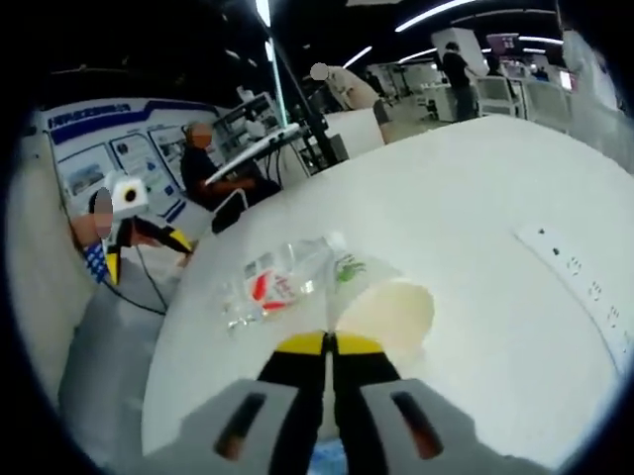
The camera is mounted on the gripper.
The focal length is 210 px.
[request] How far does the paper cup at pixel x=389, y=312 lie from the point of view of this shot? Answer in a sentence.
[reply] In camera coordinates, the paper cup at pixel x=389, y=312 has a depth of 10.6 cm.
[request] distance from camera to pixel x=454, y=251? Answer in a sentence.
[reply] The depth of pixel x=454, y=251 is 19.0 cm.
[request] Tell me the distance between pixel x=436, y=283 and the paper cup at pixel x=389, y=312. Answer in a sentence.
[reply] In the real scene, pixel x=436, y=283 and the paper cup at pixel x=389, y=312 are separated by 9.6 cm, point to point.
